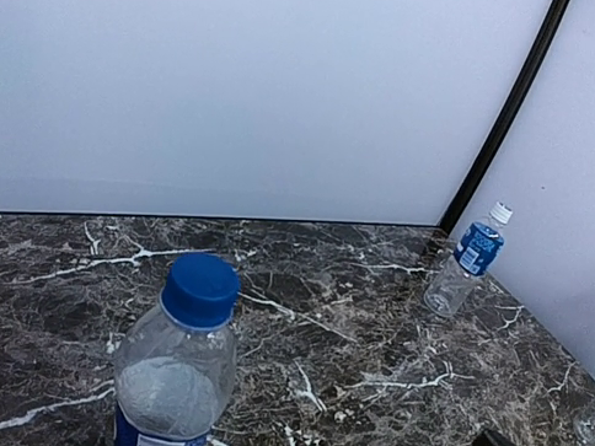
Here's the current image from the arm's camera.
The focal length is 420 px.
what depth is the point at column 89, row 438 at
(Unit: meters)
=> 0.293 m or so.
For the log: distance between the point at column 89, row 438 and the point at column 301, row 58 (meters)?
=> It comes to 0.566 m.
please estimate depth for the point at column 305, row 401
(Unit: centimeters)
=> I'd say 42.3 cm.
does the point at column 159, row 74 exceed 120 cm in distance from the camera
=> No.
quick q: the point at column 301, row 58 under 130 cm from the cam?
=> Yes.
